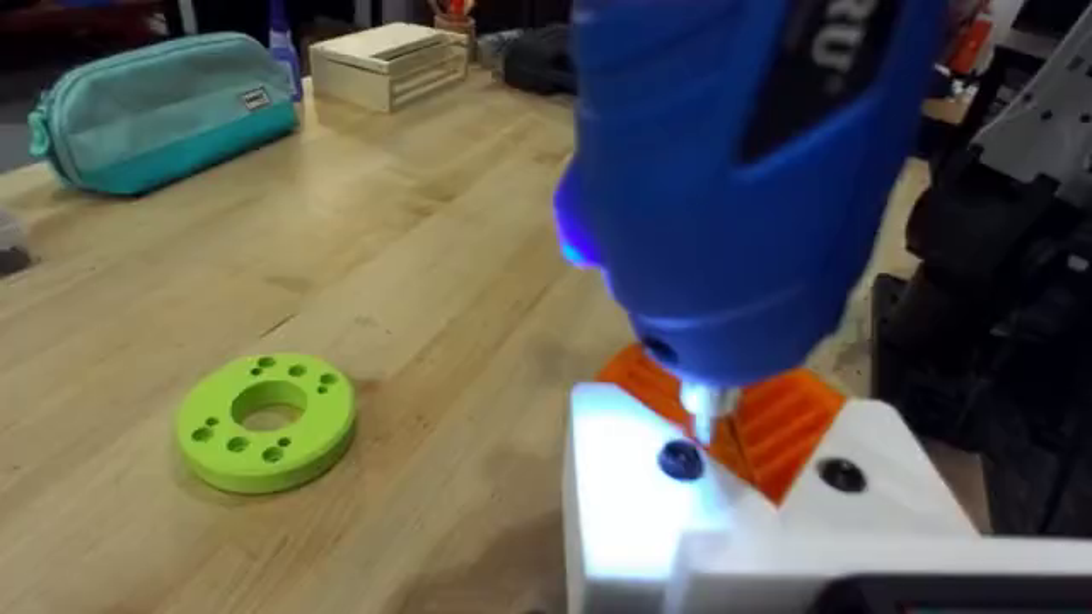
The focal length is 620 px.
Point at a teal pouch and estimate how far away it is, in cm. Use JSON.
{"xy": [161, 110], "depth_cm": 53.6}
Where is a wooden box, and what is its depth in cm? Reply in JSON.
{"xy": [384, 65], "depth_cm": 70.7}
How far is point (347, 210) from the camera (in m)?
0.551
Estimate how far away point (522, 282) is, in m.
0.498
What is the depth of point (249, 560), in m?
0.289
